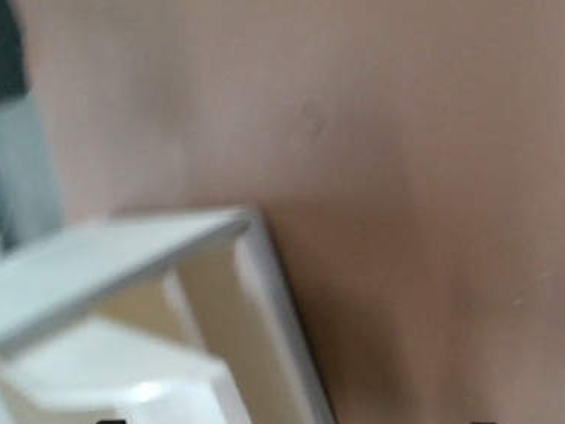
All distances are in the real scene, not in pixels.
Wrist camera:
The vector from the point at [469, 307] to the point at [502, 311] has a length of 0.9 in.
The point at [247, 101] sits 17.4 in from the camera.
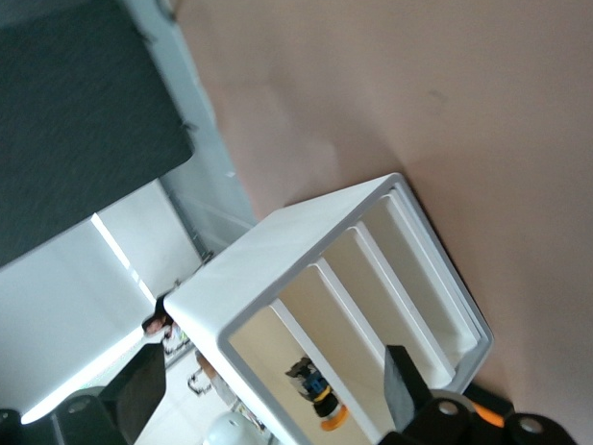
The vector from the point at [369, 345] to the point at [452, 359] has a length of 6.2 in.
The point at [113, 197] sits 106.7 in from the camera.
